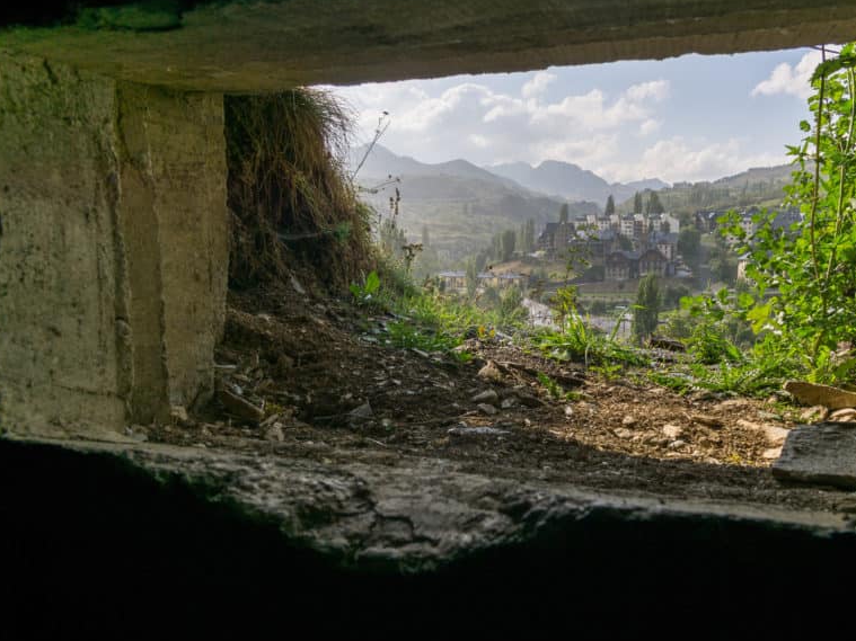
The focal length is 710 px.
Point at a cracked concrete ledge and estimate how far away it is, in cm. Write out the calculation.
Position in the image: (411, 499)
Opposite edges: (18, 442), (838, 533)
Size in the image = sqrt((838 - 18)**2 + (533 - 442)**2) = 825 px
Physical size ~ 90.3 cm
Distance = focal length * physical size / size in the image = 710 * 90.3 / 825 = 77.7 cm
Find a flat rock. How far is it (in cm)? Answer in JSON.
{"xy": [823, 455], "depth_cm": 104.6}
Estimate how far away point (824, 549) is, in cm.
65.4
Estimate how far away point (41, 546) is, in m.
0.844
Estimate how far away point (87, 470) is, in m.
0.832
